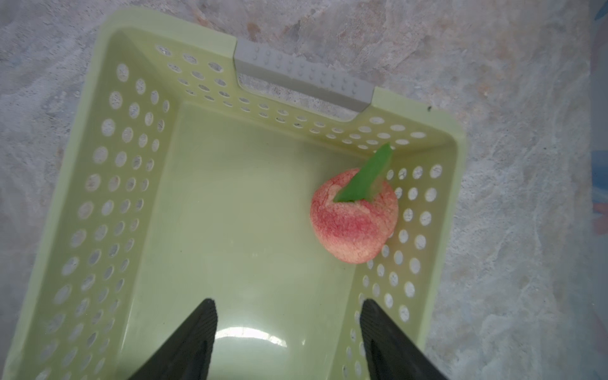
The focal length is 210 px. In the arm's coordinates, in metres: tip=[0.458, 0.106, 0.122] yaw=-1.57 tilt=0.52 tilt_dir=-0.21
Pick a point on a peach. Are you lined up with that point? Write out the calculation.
Peach: pixel (353, 218)
Spot straight below the gripper: (278, 252)
Gap right in the image ~ 0.049 m
Gap up in the image ~ 0.034 m
Image right, in the arm's axes = (cos(yaw), sin(yaw)) = (cos(-1.57), sin(-1.57)) = (0.001, -1.000)
Image up, in the arm's axes = (-sin(yaw), cos(yaw)) = (1.000, 0.001)
Move = gap right * image right + gap up * image up = 0.049 * (0.001, -1.000) + 0.034 * (1.000, 0.001) = (0.034, -0.049) m
Target = tip + move = (0.458, 0.106) + (0.034, -0.049) = (0.492, 0.057) m
Distance to move = sqrt(0.034**2 + (-0.049)**2) = 0.060 m
Lined up (within 0.02 m)? 0.060 >= 0.02, so no
